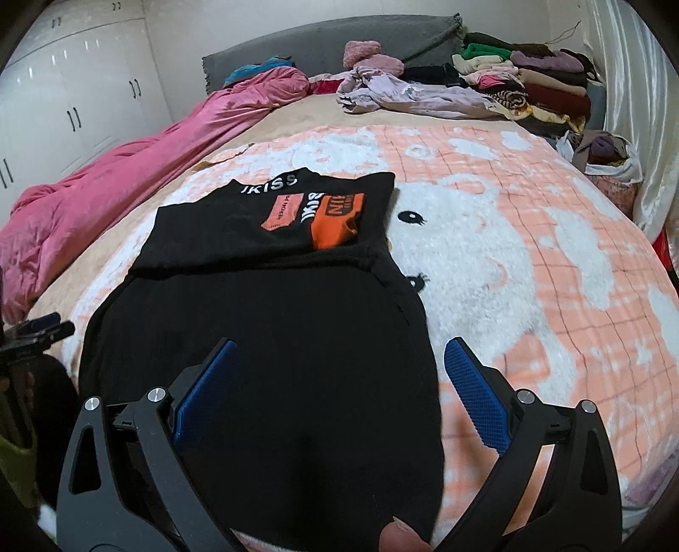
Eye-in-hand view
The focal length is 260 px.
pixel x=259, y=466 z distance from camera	13.3 cm
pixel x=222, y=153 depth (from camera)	65.8 cm
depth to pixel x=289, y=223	30.8 cm
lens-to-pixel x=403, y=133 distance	56.3 cm
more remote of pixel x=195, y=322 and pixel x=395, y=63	pixel x=395, y=63
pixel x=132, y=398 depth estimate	17.1 cm
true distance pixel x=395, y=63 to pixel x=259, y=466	187.1 cm
